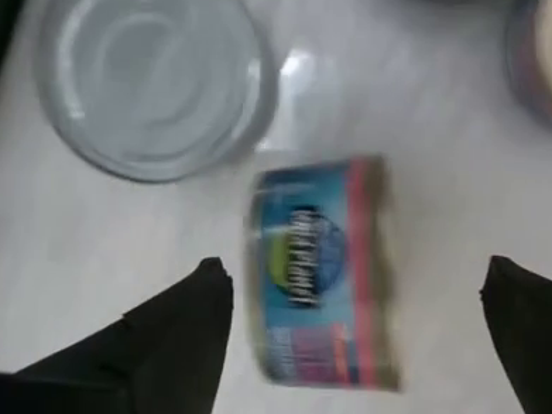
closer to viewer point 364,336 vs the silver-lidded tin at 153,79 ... Point 364,336
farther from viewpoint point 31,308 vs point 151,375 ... Point 31,308
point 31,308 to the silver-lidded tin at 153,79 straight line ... 5 in
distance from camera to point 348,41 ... 8 in
